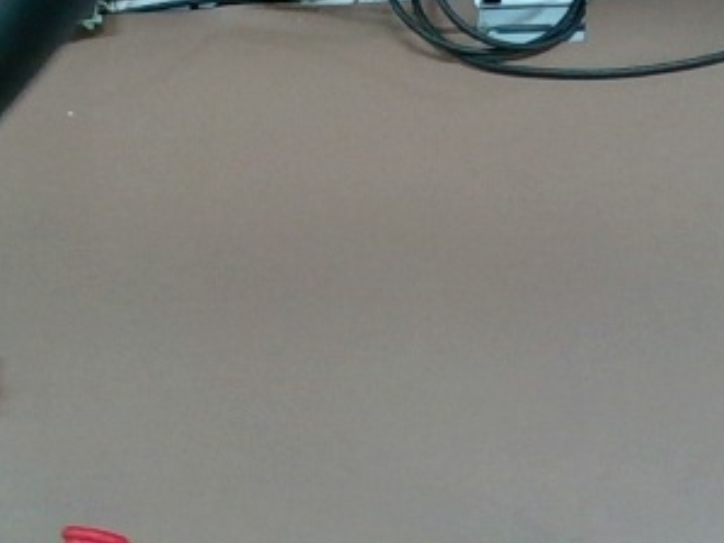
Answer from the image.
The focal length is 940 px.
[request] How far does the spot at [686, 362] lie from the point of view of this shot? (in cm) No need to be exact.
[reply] Roughly 54 cm
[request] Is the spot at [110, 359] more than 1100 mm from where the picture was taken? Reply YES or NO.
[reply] NO
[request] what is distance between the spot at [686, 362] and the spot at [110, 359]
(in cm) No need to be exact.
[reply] Roughly 36 cm
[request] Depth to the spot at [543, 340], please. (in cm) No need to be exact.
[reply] Roughly 57 cm
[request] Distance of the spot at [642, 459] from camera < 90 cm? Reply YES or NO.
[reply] YES
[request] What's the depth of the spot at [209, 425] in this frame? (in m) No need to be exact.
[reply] Roughly 0.58 m
